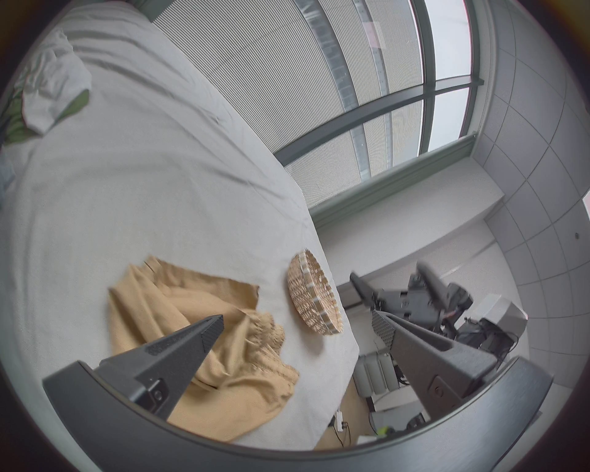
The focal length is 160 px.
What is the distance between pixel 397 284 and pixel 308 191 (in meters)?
1.773

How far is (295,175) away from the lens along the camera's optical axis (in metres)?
1.404

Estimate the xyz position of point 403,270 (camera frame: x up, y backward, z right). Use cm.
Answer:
(-48.6, -195.7, 153.6)

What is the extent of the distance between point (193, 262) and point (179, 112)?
1.265ft

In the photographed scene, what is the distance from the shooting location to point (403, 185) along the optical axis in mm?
1680

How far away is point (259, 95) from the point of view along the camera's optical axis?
2.711ft

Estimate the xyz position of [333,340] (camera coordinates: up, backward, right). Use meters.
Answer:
(-0.417, -0.554, 0.156)

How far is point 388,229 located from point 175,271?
6.592ft

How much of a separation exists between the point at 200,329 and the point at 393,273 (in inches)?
97.35

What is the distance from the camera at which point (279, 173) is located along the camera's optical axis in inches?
39.52

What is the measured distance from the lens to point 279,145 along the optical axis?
4.015 feet

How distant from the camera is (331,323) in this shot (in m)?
0.346

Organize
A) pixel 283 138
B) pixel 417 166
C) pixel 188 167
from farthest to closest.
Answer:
pixel 417 166
pixel 283 138
pixel 188 167

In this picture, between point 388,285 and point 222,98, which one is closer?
point 222,98

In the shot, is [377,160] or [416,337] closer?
[416,337]

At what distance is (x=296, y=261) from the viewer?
43.0 centimetres

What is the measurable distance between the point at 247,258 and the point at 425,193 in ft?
7.331

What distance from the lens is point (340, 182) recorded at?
5.289ft

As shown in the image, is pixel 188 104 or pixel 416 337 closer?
pixel 416 337

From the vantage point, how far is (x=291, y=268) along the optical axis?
42.6 centimetres

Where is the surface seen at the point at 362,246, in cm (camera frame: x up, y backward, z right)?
(-13.1, -181.2, 81.0)

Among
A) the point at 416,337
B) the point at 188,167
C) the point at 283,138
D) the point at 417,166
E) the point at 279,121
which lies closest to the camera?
the point at 416,337

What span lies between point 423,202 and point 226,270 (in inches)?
86.84
